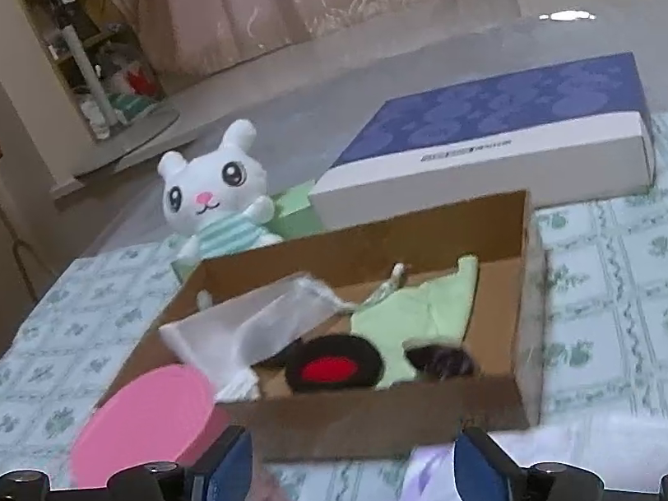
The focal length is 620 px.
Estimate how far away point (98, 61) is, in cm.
202.9
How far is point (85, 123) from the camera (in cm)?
194.3
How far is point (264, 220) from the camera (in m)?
0.662
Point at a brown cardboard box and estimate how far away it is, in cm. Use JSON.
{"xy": [361, 423], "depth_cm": 38.1}
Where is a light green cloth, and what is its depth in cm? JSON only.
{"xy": [434, 308], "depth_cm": 50.3}
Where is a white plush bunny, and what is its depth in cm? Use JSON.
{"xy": [215, 197], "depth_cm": 64.5}
